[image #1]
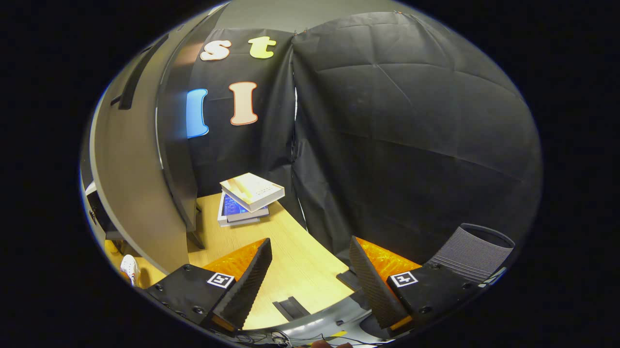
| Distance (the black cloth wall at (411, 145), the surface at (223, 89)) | 0.926m |
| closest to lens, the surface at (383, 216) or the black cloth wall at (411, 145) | The black cloth wall at (411, 145) |
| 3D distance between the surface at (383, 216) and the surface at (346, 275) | 0.399m |
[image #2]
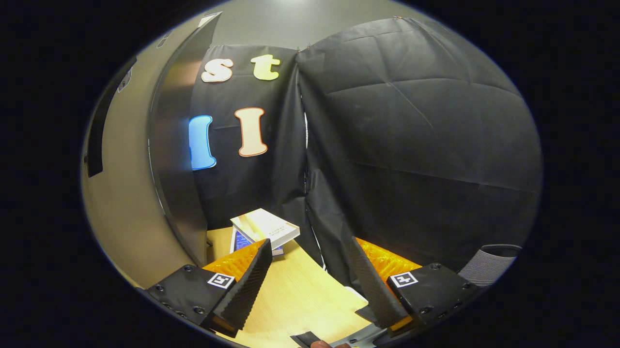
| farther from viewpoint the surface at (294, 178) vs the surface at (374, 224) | The surface at (294, 178) |
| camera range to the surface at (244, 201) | 0.759m |
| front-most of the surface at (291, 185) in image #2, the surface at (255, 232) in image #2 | The surface at (255, 232) in image #2 |
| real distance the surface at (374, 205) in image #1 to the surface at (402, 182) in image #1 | 0.175m |
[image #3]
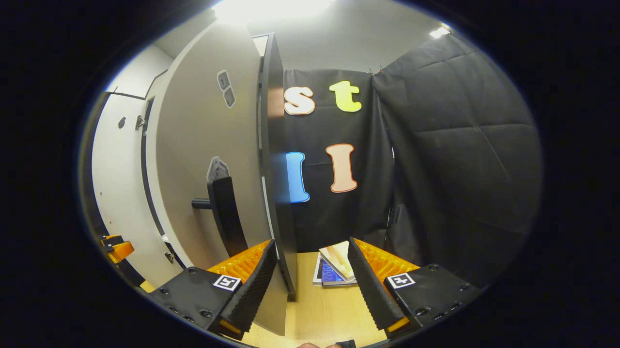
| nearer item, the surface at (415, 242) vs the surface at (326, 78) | The surface at (415, 242) |
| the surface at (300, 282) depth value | 0.533m |
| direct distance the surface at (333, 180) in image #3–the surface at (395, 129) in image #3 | 0.484m |
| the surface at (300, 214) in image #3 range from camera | 0.799m |
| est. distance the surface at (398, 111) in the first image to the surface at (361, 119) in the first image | 0.164m |
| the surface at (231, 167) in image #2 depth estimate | 0.695m |
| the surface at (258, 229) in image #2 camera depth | 0.517m |
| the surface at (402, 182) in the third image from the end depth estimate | 0.523m |
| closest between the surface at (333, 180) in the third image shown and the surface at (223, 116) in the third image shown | The surface at (223, 116) in the third image shown |
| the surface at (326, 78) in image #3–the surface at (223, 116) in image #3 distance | 0.951m |
